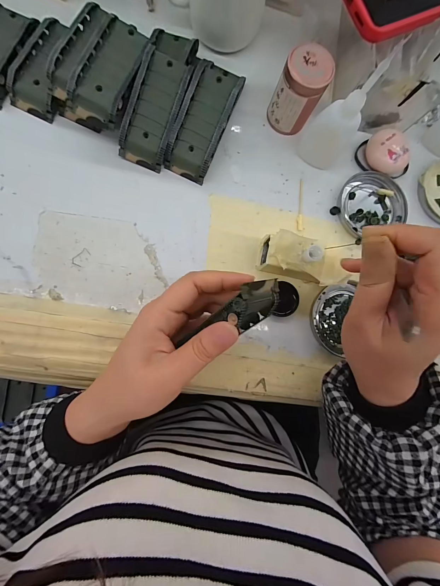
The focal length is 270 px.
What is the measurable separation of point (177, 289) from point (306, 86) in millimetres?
219

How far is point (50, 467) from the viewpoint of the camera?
0.204 m

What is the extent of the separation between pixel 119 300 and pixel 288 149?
244 millimetres

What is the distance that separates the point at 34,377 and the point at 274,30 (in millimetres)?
433

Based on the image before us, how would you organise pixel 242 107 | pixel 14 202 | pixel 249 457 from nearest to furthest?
pixel 249 457 → pixel 14 202 → pixel 242 107

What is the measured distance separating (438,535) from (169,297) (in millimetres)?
316

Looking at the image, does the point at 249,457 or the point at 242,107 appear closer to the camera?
the point at 249,457

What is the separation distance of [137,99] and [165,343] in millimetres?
226

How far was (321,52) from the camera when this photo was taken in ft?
0.806

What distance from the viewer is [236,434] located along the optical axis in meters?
0.292

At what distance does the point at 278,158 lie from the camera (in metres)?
0.301

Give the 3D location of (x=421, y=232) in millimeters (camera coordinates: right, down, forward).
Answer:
(113, -34, 152)

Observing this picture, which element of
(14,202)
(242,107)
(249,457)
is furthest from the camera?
(242,107)

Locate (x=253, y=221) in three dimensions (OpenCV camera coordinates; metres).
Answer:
(0.036, -0.077, 0.290)

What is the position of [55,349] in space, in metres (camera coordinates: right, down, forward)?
(-0.149, 0.051, 0.246)

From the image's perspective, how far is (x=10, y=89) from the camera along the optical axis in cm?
26.1

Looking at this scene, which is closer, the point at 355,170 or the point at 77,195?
the point at 77,195

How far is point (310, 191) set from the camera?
0.302 m

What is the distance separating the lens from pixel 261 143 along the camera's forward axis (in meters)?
0.300

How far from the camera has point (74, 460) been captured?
215 mm

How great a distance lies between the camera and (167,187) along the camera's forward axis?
11.07 inches
